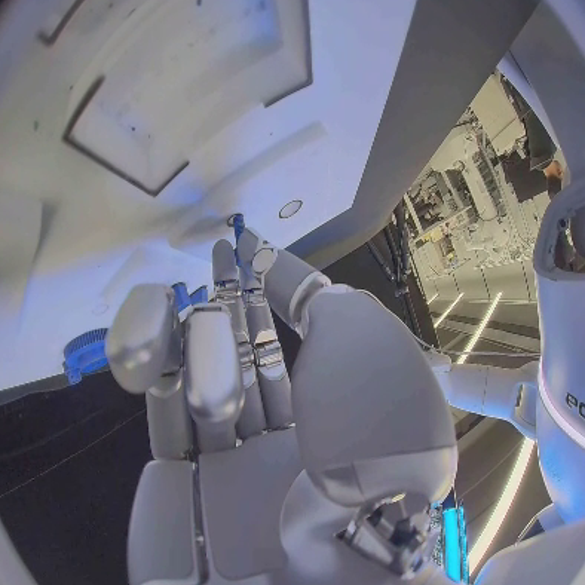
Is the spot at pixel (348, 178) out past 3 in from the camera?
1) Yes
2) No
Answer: 1)
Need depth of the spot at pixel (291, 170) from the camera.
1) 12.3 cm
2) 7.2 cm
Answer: 1)
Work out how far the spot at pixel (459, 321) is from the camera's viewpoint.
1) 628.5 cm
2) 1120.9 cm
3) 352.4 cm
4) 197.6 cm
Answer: 3)
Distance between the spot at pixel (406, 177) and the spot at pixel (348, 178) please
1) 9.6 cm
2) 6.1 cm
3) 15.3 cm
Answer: 3)
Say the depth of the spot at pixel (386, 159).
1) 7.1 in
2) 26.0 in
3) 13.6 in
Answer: 1)
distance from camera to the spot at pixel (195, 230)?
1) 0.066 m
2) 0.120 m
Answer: 2)
